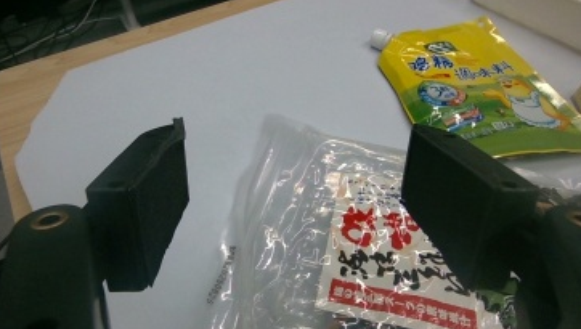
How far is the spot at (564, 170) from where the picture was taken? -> 29.7 centimeters
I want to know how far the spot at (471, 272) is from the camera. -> 8.1 centimeters
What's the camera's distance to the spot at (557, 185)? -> 28.7 centimeters
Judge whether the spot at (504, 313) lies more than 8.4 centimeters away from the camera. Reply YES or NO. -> YES
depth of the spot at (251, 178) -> 27.9 centimeters
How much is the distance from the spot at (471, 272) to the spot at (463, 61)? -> 34.9 centimeters
